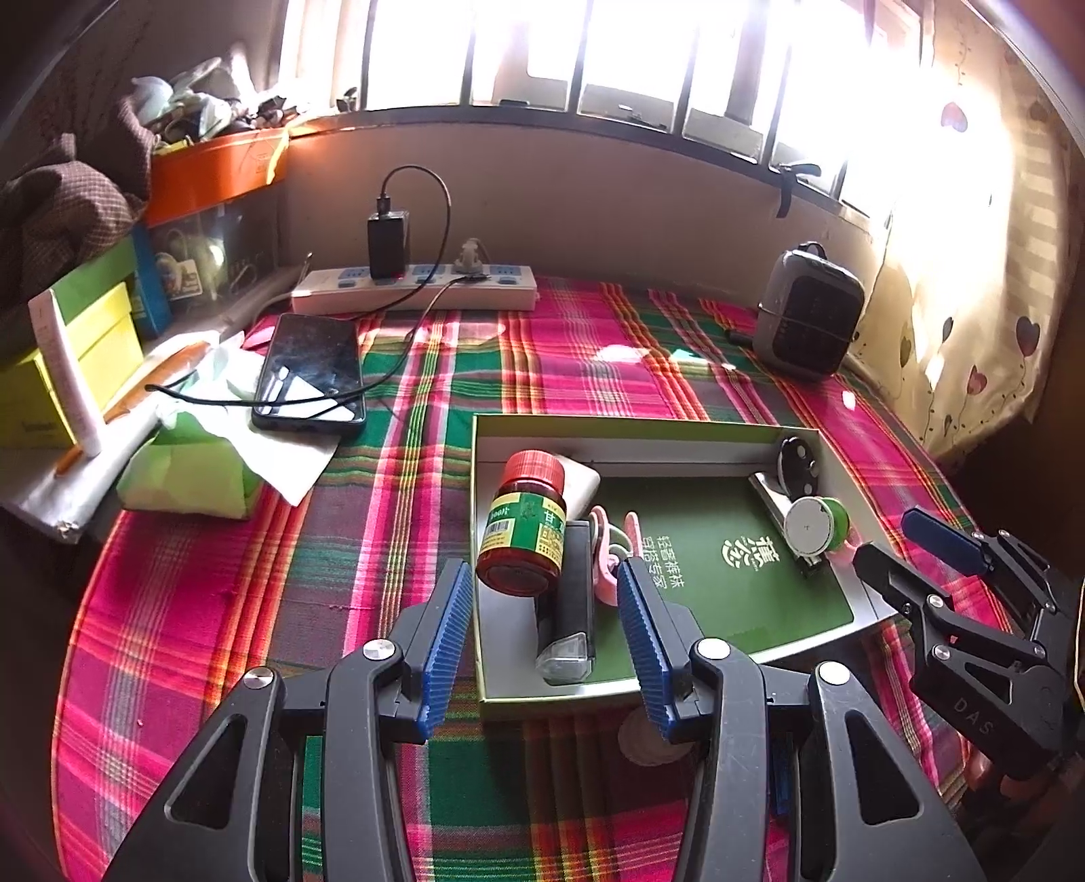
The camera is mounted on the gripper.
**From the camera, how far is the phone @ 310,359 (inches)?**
~10.4 in

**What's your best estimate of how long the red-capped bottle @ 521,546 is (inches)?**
~2.4 in

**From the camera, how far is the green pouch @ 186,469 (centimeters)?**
~15.5 cm

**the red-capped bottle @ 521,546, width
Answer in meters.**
~0.029 m

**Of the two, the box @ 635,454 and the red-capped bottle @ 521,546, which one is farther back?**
the box

